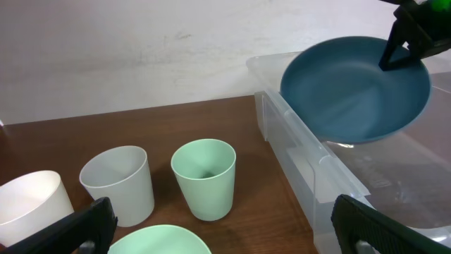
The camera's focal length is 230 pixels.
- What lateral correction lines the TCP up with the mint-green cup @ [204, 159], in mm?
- Left by 30 millimetres.
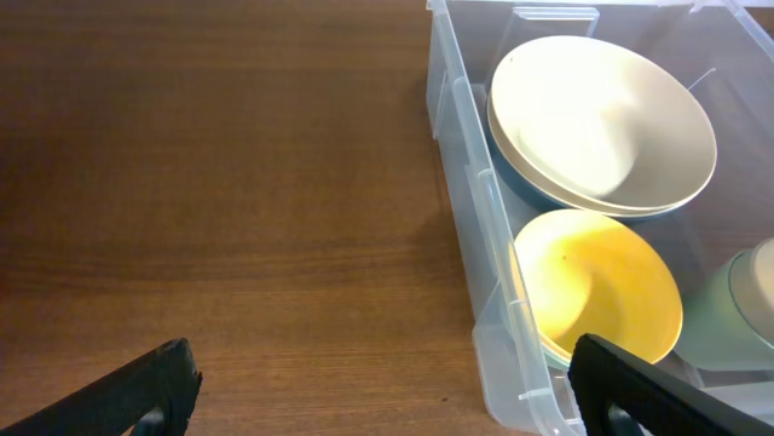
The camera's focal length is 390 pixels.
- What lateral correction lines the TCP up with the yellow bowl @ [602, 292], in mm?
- Right by 178 millimetres.
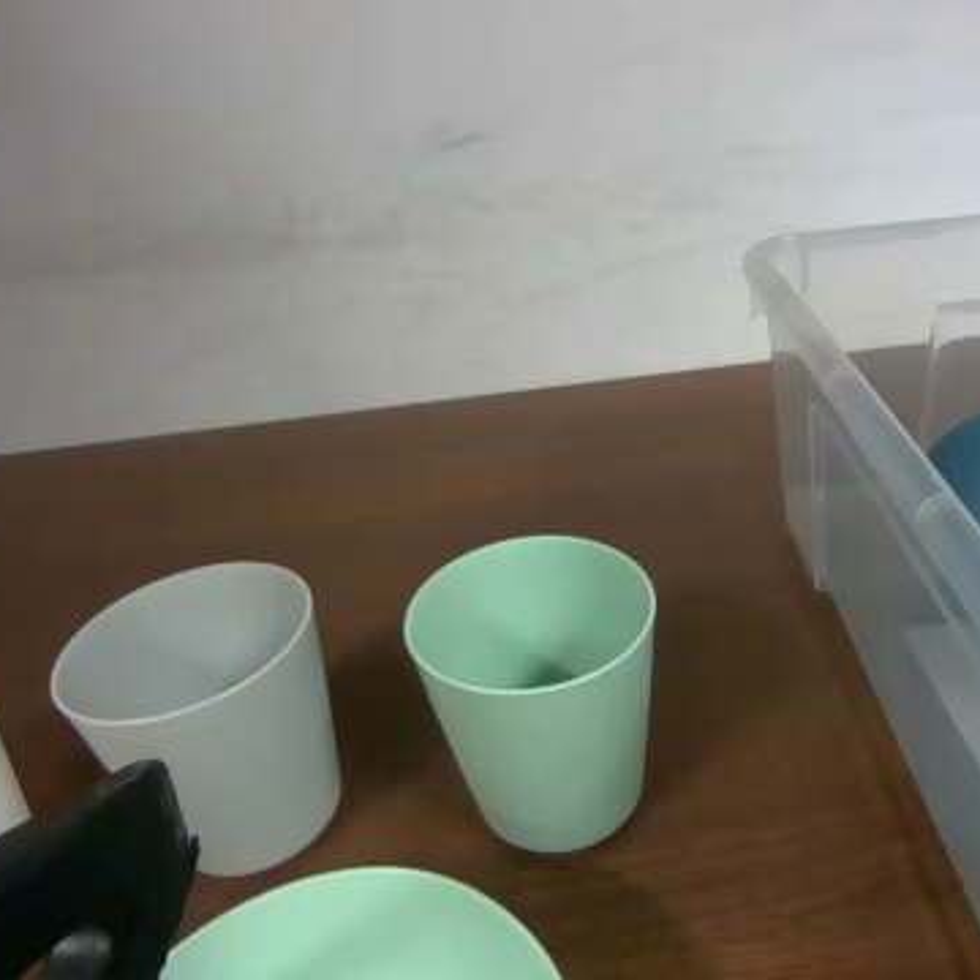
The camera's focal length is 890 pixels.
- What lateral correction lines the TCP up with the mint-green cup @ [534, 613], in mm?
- Left by 30 millimetres.
